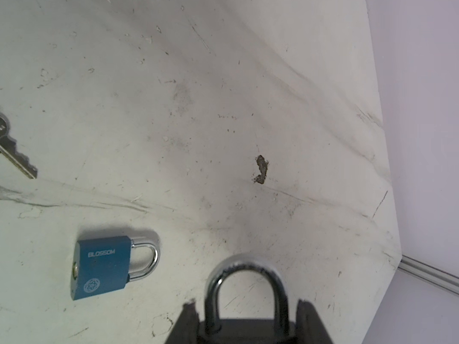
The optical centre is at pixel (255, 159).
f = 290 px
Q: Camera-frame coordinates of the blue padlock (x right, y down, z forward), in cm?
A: [-10.4, 7.7, 20.2]
